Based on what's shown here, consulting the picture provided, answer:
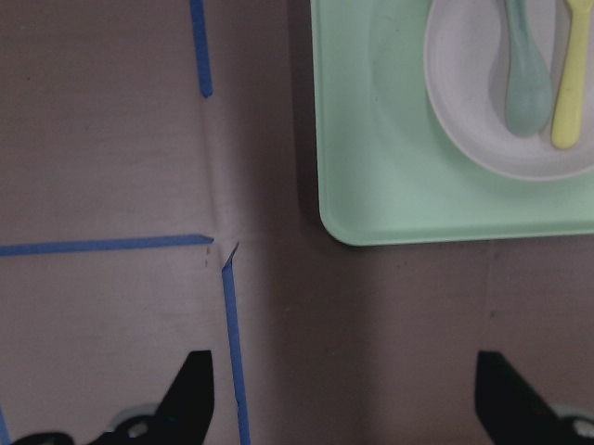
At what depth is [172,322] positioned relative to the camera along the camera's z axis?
14.97 inches

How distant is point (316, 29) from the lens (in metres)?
0.319

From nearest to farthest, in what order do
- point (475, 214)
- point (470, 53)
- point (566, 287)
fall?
point (470, 53), point (475, 214), point (566, 287)

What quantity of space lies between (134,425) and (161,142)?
27.7 cm

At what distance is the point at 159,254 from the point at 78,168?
0.095 meters

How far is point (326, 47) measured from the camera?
1.058 ft

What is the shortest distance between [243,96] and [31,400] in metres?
0.336

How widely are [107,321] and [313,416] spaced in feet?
0.679

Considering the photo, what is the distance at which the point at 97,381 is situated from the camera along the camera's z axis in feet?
1.279

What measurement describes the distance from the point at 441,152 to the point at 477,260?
0.102 meters

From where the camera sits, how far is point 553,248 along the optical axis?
371 millimetres

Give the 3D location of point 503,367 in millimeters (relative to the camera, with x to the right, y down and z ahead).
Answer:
(62, 45, 132)

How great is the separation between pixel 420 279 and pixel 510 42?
200mm

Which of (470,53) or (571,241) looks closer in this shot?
(470,53)

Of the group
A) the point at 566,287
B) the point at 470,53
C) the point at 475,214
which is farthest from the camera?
the point at 566,287

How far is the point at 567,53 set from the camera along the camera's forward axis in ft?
1.049

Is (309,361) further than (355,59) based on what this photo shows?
Yes

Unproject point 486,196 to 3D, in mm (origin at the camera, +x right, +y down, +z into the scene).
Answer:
(153, -21, 353)

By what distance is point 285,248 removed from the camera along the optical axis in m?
0.366

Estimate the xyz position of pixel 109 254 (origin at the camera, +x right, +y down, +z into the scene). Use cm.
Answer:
(-16.2, 2.8, 36.4)

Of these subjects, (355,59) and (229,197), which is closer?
(355,59)

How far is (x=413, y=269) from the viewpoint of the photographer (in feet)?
1.223

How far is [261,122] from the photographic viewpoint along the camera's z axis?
1.125ft
